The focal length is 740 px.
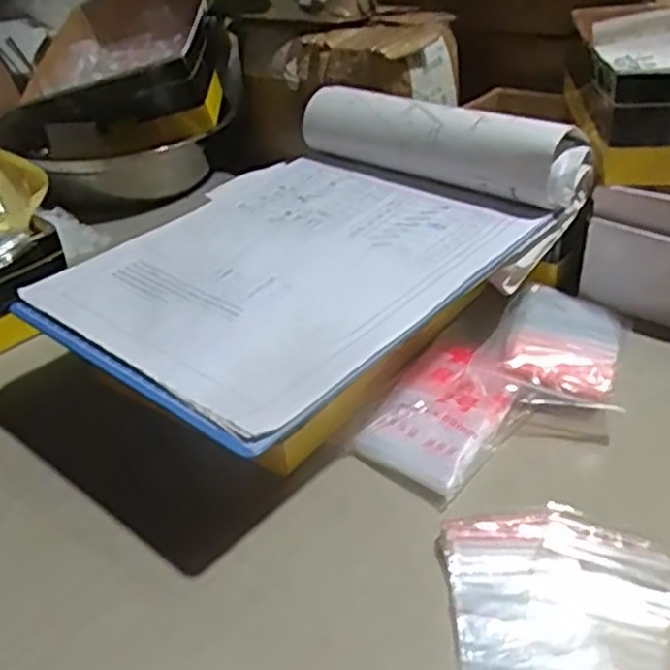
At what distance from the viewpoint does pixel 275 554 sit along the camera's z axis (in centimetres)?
37.8

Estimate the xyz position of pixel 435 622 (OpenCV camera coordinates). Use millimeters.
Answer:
(47, 133, 338)

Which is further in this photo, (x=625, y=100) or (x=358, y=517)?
(x=625, y=100)

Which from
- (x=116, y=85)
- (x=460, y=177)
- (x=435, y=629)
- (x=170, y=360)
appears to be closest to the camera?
(x=435, y=629)

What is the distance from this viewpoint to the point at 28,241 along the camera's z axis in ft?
1.723

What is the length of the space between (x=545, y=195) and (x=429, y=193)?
0.083 m

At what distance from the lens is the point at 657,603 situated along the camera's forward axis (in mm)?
336

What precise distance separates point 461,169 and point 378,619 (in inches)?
11.94

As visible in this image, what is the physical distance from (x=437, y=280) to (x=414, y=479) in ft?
0.384

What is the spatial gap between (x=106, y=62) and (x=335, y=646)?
0.788m

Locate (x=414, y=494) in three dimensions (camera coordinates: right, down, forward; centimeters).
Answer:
(4.4, 8.8, 40.5)

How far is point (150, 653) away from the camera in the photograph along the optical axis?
33.9 centimetres

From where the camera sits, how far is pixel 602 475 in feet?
1.366

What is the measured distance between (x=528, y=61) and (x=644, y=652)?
2.070 ft

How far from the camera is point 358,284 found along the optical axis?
0.442 m

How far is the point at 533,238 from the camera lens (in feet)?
1.555

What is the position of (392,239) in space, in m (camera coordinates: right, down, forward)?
(0.038, -0.062, 0.484)

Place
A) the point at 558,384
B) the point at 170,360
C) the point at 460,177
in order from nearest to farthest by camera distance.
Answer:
the point at 170,360 < the point at 558,384 < the point at 460,177

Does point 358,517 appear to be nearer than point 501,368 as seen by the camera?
Yes

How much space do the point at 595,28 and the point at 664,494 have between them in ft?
1.521

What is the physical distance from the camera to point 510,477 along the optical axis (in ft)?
1.353

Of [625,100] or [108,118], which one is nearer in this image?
[625,100]

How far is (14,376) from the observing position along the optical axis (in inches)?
20.94
